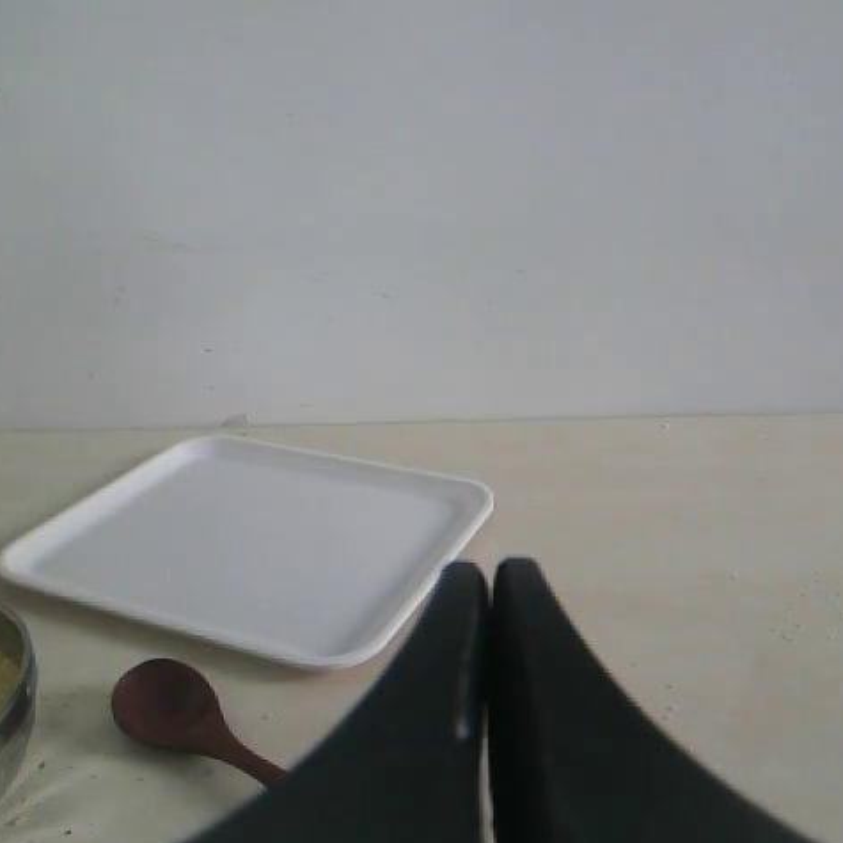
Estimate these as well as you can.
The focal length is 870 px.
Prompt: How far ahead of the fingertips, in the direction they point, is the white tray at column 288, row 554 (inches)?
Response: 14.4 inches

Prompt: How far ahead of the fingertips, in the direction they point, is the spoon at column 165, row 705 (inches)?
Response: 9.0 inches

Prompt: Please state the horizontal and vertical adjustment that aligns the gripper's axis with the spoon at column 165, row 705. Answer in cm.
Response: left 14.8 centimeters; down 20.6 centimeters

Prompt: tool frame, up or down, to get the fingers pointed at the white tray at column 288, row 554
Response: down

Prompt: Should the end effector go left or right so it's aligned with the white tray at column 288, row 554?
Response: left

